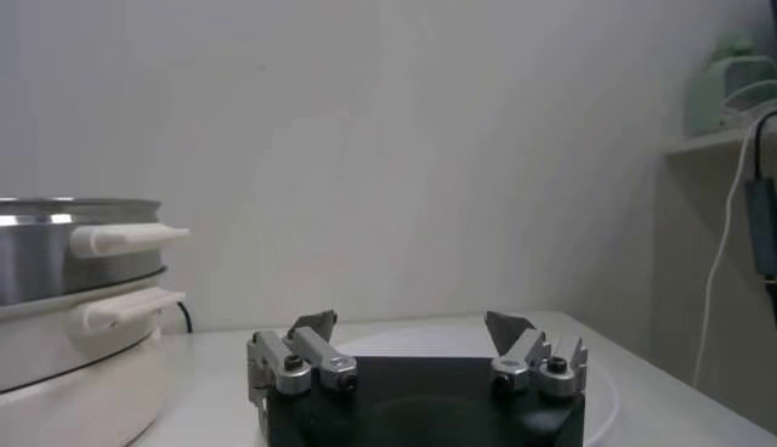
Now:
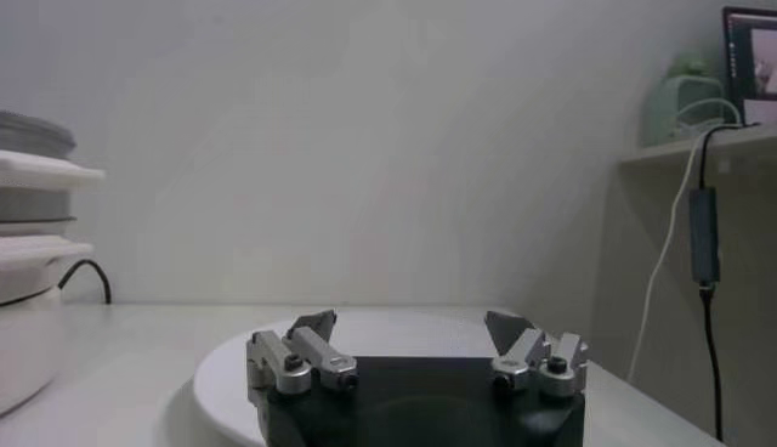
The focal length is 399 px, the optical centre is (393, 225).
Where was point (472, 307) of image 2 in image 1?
[525, 314]
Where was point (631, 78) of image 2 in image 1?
[671, 68]
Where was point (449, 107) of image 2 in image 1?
[484, 120]
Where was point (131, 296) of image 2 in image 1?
[208, 324]
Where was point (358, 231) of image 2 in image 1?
[407, 248]
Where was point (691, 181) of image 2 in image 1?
[746, 172]
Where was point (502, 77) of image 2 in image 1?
[534, 84]
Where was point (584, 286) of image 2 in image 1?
[639, 283]
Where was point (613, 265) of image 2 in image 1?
[669, 260]
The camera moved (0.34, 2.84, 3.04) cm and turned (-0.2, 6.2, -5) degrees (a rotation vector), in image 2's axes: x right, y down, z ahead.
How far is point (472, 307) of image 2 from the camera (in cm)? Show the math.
Same point in image 1: (525, 314)
Lens distortion: small
With the camera's turn undone = (525, 314) rotated by (0.2, -6.2, 5) degrees = (471, 319)
Disparity in y = 319 - 307 = 12 px
Pixels from centre = 319 - 225 = 94 px
Depth = (focal length × move down - pixels from centre × move ahead) / disparity = (399 × 2.84 - 94 × 3.04) / 12 = (1133.16 - 285.76) / 12 = 847.4 / 12 = 70.6 cm
